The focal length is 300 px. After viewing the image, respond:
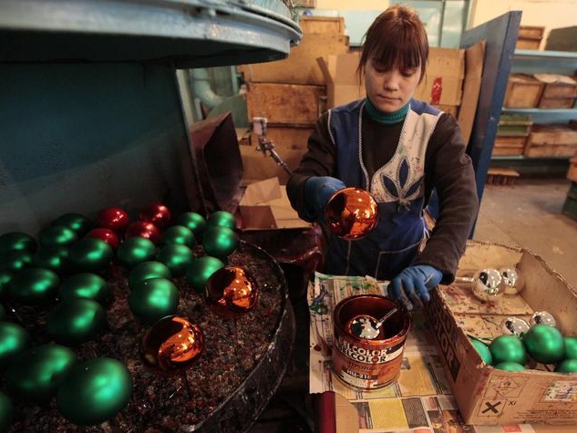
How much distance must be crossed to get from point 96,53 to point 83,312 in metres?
0.55

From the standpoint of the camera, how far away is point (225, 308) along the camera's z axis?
520 mm

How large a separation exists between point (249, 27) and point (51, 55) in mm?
591

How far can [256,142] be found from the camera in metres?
1.96

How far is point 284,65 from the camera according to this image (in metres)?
1.75

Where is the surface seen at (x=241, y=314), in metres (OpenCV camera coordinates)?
(-0.08, 0.17, 0.54)

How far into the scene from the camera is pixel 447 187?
682 mm

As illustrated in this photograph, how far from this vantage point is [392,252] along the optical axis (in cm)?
89

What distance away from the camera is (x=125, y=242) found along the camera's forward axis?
28.0 inches

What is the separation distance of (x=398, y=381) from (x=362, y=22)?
310 cm

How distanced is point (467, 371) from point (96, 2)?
640mm

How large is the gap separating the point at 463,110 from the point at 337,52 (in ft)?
2.56

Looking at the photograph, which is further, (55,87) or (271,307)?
(55,87)

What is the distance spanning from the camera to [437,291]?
24.4 inches

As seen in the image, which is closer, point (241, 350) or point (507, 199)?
point (241, 350)

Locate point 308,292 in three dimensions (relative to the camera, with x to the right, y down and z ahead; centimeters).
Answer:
(5, 19, 78)

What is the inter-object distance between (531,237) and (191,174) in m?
2.39

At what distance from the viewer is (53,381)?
17.1 inches

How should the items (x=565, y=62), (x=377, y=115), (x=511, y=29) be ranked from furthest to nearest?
(x=565, y=62)
(x=511, y=29)
(x=377, y=115)

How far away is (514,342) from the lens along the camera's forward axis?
0.59 m

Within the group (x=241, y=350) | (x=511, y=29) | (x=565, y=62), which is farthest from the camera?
(x=565, y=62)

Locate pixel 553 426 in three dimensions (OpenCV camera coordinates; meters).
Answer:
(0.44, 0.35, 0.49)

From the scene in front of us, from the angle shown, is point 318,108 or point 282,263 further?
point 318,108
